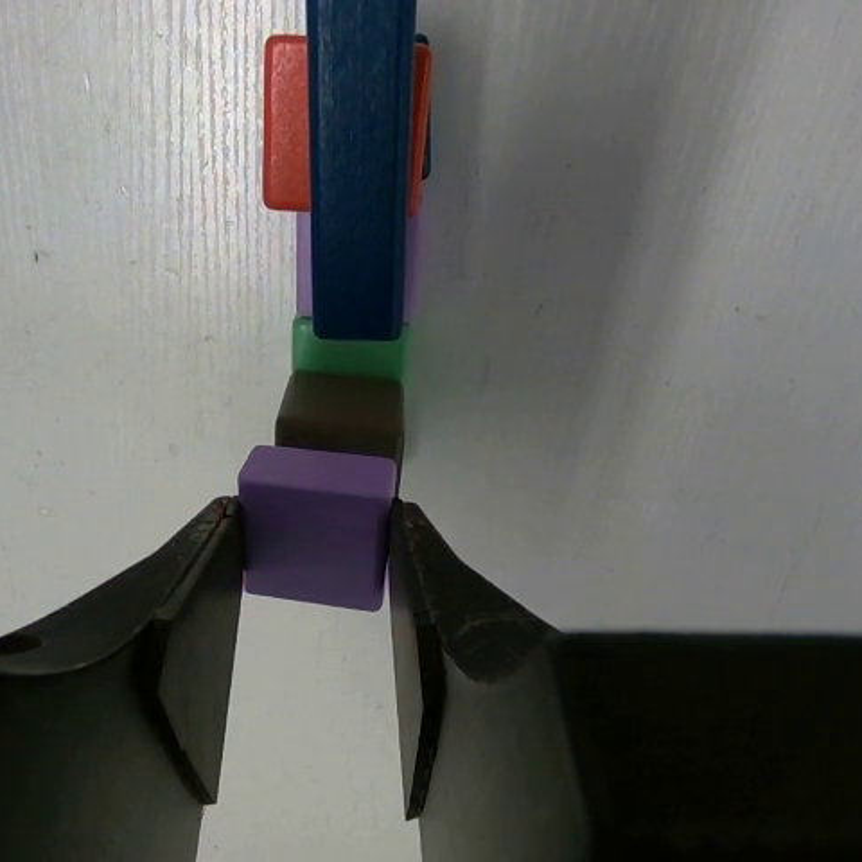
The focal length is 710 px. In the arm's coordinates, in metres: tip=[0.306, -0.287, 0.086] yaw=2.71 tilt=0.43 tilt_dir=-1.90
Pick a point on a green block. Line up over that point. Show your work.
Green block: pixel (381, 360)
Where the gripper would land: (316, 517)
Offset right in the image ≈ 0.013 m
Offset up in the image ≈ 0.020 m
Image right, in the arm's axes = (cos(yaw), sin(yaw)) = (cos(2.71), sin(2.71)) = (-0.908, 0.418)
Image up, in the arm's axes = (-sin(yaw), cos(yaw)) = (-0.418, -0.908)
Move = offset right × image right + offset up × image up = 0.013 × (-0.908, 0.418) + 0.020 × (-0.418, -0.908) = (-0.020, -0.013) m
Target = tip + move = (0.306, -0.287) + (-0.020, -0.013) = (0.286, -0.300) m
Distance to move = √((-0.020)² + (-0.013)²) = 0.024 m
Already lined up (within 0.02 m)? 0.024 ≥ 0.02, so no
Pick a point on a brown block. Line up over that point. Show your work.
Brown block: pixel (329, 412)
Where the gripper would land: (316, 517)
Offset right in the image ≈ 0.001 m
Offset up in the image ≈ 0.016 m
Image right, in the arm's axes = (cos(yaw), sin(yaw)) = (cos(2.71), sin(2.71)) = (-0.908, 0.418)
Image up, in the arm's axes = (-sin(yaw), cos(yaw)) = (-0.418, -0.908)
Move = offset right × image right + offset up × image up = 0.001 × (-0.908, 0.418) + 0.016 × (-0.418, -0.908) = (-0.008, -0.014) m
Target = tip + move = (0.306, -0.287) + (-0.008, -0.014) = (0.298, -0.301) m
Distance to move = √((-0.008)² + (-0.014)²) = 0.016 m
Already lined up (within 0.02 m)? 0.016 < 0.02, so yes
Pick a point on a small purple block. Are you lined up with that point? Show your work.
Small purple block: pixel (313, 507)
Where the gripper would land: (316, 517)
Offset right in the image ≈ 0.000 m
Offset up in the image ≈ 0.009 m
Image right, in the arm's axes = (cos(yaw), sin(yaw)) = (cos(2.71), sin(2.71)) = (-0.908, 0.418)
Image up, in the arm's axes = (-sin(yaw), cos(yaw)) = (-0.418, -0.908)
Move = offset right × image right + offset up × image up = 0.000 × (-0.908, 0.418) + 0.009 × (-0.418, -0.908) = (-0.004, -0.008) m
Target = tip + move = (0.306, -0.287) + (-0.004, -0.008) = (0.302, -0.295) m
Distance to move = √((-0.004)² + (-0.008)²) = 0.009 m
Lined up (within 0.02 m)? 0.009 < 0.02, so yes
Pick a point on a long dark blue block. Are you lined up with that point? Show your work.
Long dark blue block: pixel (361, 40)
Where the gripper would land: (316, 517)
Offset right in the image ≈ 0.009 m
Offset up in the image ≈ 0.088 m
Image right, in the arm's axes = (cos(yaw), sin(yaw)) = (cos(2.71), sin(2.71)) = (-0.908, 0.418)
Image up, in the arm's axes = (-sin(yaw), cos(yaw)) = (-0.418, -0.908)
Move = offset right × image right + offset up × image up = 0.009 × (-0.908, 0.418) + 0.088 × (-0.418, -0.908) = (-0.045, -0.076) m
Target = tip + move = (0.306, -0.287) + (-0.045, -0.076) = (0.261, -0.363) m
Distance to move = √((-0.045)² + (-0.076)²) = 0.088 m
Lined up (within 0.02 m)? 0.088 ≥ 0.02, so no
